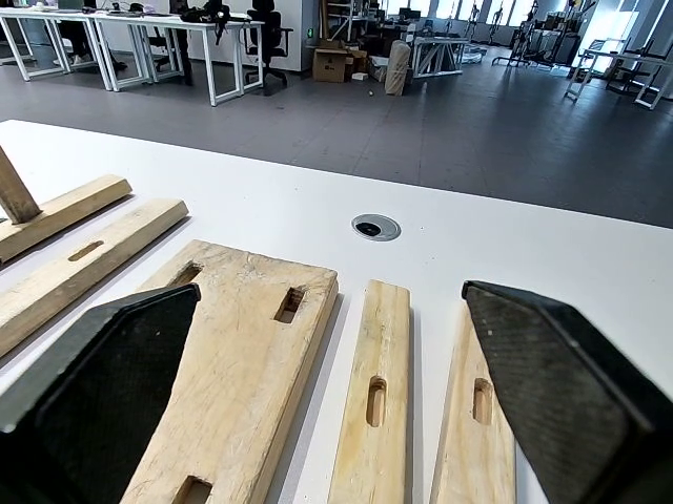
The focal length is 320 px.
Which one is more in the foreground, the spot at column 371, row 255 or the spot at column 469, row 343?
The spot at column 469, row 343 is closer.

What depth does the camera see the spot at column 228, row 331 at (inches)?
Its depth is about 8.3 in.

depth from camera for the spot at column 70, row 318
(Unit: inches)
Around 9.5 in.

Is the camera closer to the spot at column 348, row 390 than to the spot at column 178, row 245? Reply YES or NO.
YES

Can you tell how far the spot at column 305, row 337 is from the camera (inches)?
The depth is 8.3 in.

